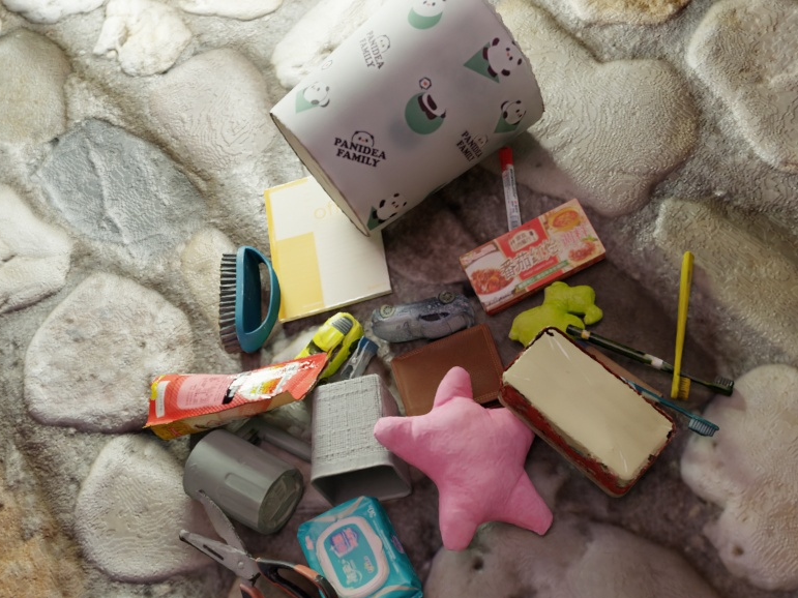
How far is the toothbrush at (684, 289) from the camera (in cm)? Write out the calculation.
Edges: (691, 252), (679, 400)
Real span parallel to the image plane ≈ 15.8 cm
Span in the image = √((691 - 679)² + (400 - 252)²) = 148 px
Focal length ≈ 950 px
Depth = focal length × real span / span in the image = 950 × 15.8 / 148 = 101.4 cm
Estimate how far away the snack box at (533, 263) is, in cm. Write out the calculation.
Edges: (472, 288), (593, 226)
Real span parallel to the image plane ≈ 15.6 cm
Span in the image = √((593 - 472)² + (288 - 226)²) = 136 px
Depth = focal length × real span / span in the image = 950 × 15.6 / 136 = 109.0 cm
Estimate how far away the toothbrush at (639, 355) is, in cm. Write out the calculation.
Edges: (564, 330), (733, 390)
Real span parallel to the image plane ≈ 19.0 cm
Span in the image = √((733 - 564)² + (390 - 330)²) = 179 px
Depth = focal length × real span / span in the image = 950 × 19.0 / 179 = 100.8 cm
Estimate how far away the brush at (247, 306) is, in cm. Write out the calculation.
Edges: (246, 245), (246, 353)
Real span parallel to the image plane ≈ 13.1 cm
Span in the image = 353 - 245 = 108 px
Depth = focal length × real span / span in the image = 950 × 13.1 / 108 = 115.2 cm
